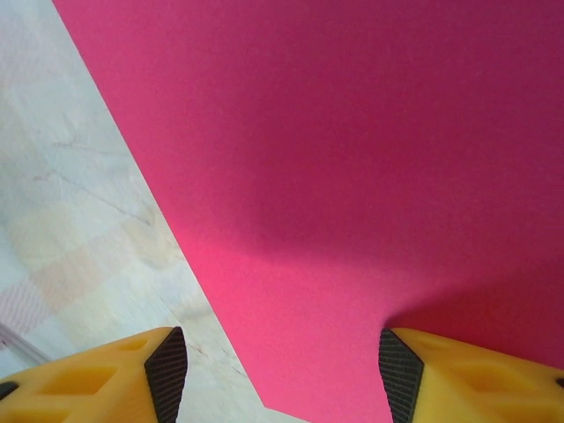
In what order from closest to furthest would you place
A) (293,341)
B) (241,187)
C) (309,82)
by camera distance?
(309,82)
(241,187)
(293,341)

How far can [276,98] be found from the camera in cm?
7.5

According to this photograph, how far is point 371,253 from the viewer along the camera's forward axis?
8.1cm

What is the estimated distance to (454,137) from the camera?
0.196 ft

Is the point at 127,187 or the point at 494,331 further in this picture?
the point at 127,187

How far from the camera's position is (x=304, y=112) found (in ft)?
0.238

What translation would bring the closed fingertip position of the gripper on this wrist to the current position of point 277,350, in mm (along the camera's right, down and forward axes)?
(-2, 14, 30)

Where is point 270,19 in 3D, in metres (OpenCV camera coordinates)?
(-0.002, -0.038, 0.067)

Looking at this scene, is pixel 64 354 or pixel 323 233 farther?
pixel 64 354

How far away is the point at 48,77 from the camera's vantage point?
0.387 feet

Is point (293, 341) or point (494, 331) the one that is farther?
point (293, 341)

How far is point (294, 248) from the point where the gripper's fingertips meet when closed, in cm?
2.6

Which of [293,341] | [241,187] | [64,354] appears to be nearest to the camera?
[241,187]

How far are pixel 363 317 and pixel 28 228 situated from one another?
8.17 inches

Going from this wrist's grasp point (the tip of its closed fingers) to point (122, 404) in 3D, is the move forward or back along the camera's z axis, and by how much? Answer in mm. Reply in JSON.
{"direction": "back", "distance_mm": 34}

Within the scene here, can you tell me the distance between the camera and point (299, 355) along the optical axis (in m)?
0.117

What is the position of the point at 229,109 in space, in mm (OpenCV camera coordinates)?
(-12, -25, 83)

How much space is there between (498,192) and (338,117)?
0.105 ft

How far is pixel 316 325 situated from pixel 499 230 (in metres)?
0.059

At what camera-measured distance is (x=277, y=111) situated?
0.076m

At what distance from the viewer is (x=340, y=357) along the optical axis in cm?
10.5

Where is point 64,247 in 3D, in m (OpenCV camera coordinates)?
(-0.116, 0.019, 0.188)

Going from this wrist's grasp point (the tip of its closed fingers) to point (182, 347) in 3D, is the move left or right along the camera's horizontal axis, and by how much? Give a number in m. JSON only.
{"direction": "left", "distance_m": 0.027}

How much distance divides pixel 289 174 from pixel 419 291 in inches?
1.58

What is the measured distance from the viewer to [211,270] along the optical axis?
12.0 centimetres

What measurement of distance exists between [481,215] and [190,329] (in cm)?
12.7
